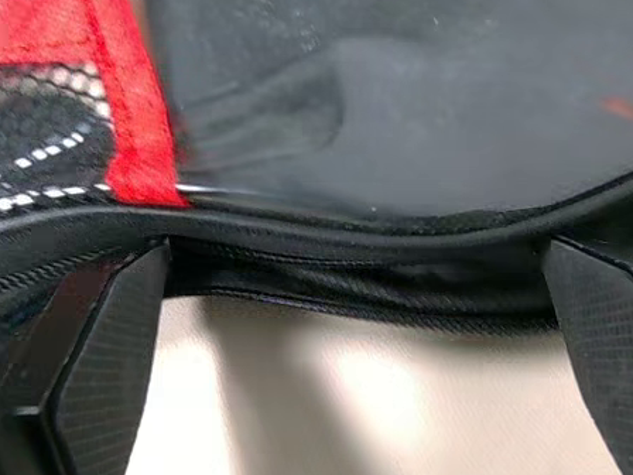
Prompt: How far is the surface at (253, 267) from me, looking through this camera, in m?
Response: Looks like 0.103 meters.

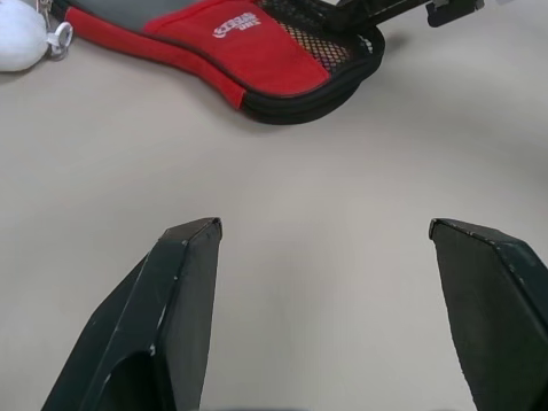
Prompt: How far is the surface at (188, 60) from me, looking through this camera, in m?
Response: Looks like 0.280 meters.

